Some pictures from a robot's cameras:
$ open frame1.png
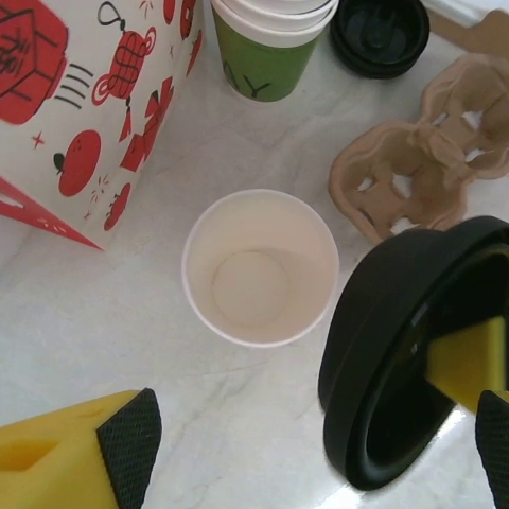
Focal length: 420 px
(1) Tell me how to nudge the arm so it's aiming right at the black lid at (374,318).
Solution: right: 1.3 cm, then up: 1.5 cm
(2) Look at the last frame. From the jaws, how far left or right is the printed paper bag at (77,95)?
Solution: left: 11.1 cm
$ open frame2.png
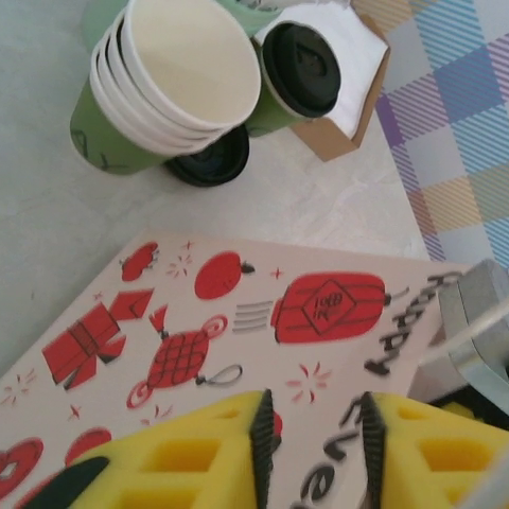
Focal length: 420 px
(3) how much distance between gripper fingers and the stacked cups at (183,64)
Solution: 26.5 cm
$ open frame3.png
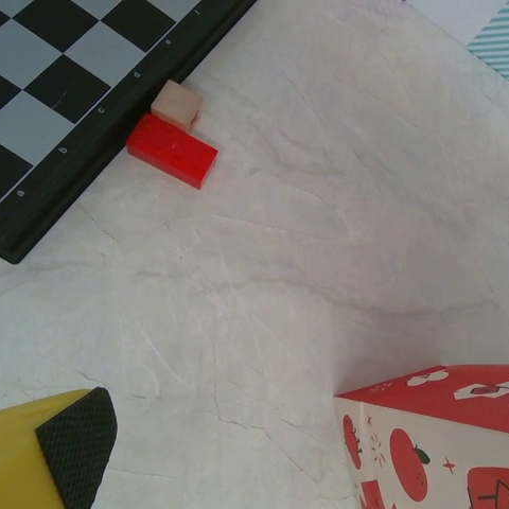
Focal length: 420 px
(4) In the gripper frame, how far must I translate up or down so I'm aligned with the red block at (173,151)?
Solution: up: 0.3 cm
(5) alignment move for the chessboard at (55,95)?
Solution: left: 18.2 cm, then up: 4.6 cm
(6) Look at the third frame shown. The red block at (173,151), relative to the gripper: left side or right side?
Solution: left
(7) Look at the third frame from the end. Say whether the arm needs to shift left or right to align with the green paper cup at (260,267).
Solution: left
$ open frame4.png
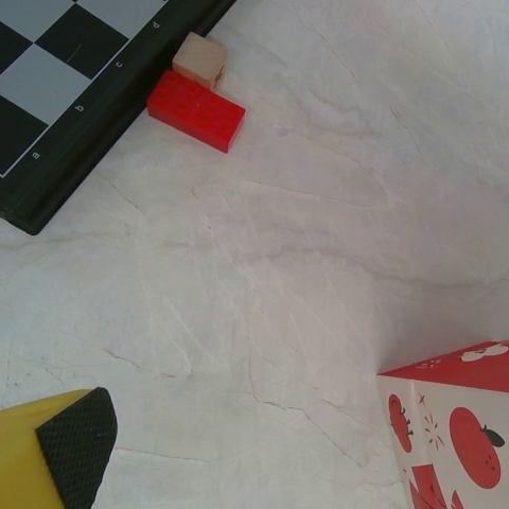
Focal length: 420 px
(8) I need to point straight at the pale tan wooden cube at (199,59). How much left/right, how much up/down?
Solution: left: 8.3 cm, then up: 6.8 cm
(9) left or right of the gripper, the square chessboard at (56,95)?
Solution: left
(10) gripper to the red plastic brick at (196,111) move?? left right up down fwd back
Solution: left: 8.6 cm, then up: 3.4 cm, then forward: 24.8 cm
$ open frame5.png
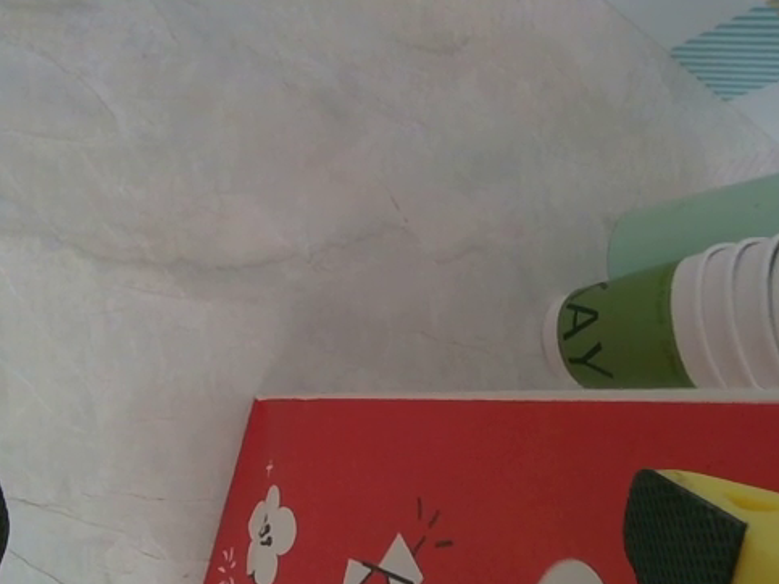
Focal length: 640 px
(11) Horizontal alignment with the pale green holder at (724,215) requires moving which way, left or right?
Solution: right
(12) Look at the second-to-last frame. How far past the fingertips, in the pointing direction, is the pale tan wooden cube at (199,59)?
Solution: 26.1 cm
